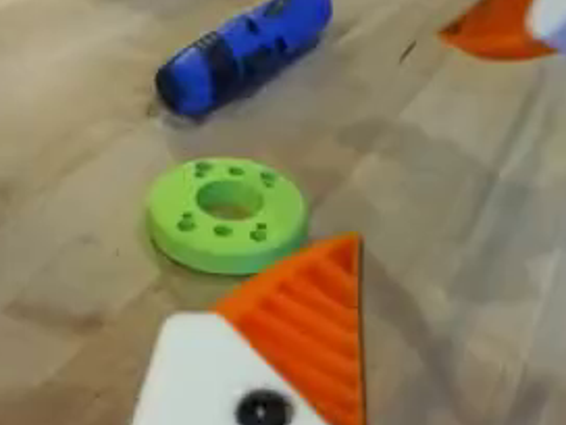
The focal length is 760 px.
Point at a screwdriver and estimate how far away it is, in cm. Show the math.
Pixel: (240, 51)
Edge pixels: (229, 21), (265, 80)
Size in pixels = √((265 − 229)² + (80 − 21)²) = 69 px
Physical size ≈ 4.9 cm
Depth = focal length × physical size ÷ size in pixels = 760 × 4.9 ÷ 69 = 54.0 cm
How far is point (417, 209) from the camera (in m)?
0.489
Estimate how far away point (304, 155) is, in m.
0.516
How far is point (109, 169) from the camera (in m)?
0.464
